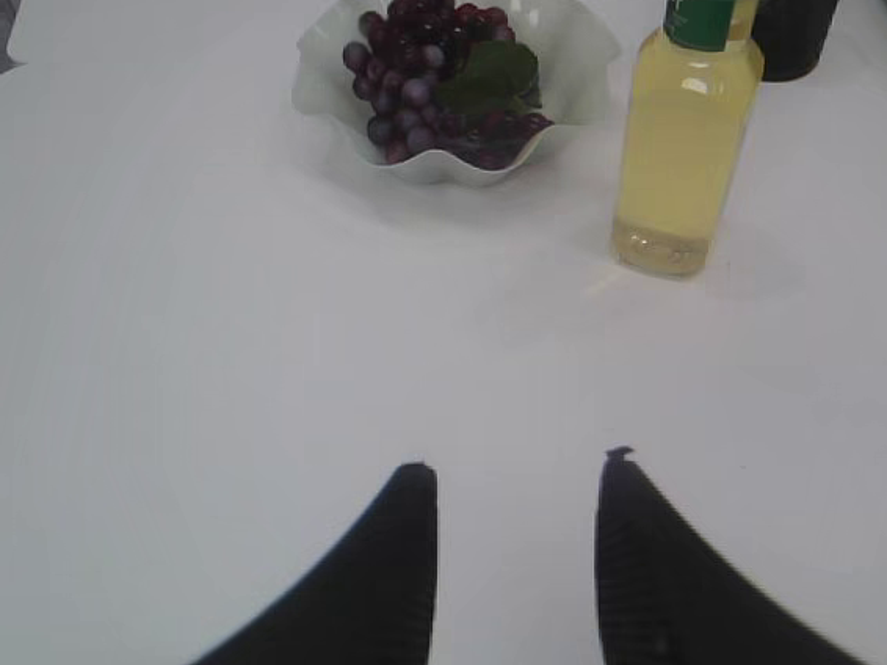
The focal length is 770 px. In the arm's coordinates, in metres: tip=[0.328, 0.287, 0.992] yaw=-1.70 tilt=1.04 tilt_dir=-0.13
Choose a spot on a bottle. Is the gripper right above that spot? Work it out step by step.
Bottle: pixel (698, 72)
Going straight down, the gripper lands: below the picture
Error right in the picture ≈ 0.087 m
Error up in the picture ≈ 0.262 m
Picture right, in the arm's axes = (cos(yaw), sin(yaw)) = (cos(-1.70), sin(-1.70)) = (-0.129, -0.992)
Picture up, in the arm's axes = (-sin(yaw), cos(yaw)) = (0.992, -0.129)
Move = error right × picture right + error up × picture up = 0.087 × (-0.129, -0.992) + 0.262 × (0.992, -0.129) = (0.249, -0.120) m
Goal = tip + move = (0.328, 0.287) + (0.249, -0.120) = (0.577, 0.167) m
Distance to move = √(0.249² + (-0.120)²) = 0.276 m
Lined up (within 0.02 m)? 0.276 ≥ 0.02, so no
